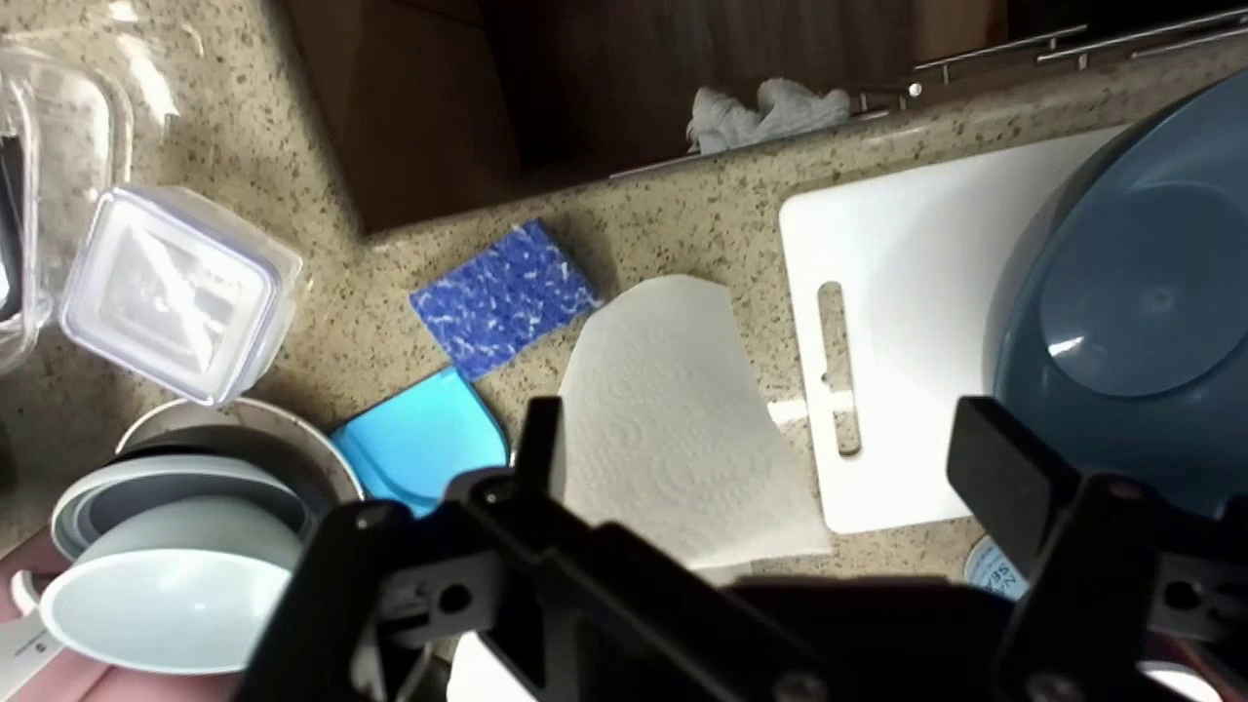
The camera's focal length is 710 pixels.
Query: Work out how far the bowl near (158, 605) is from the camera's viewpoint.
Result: 18 in.
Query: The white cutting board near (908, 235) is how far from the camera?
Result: 17 in.
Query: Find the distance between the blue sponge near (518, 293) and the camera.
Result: 17 in.
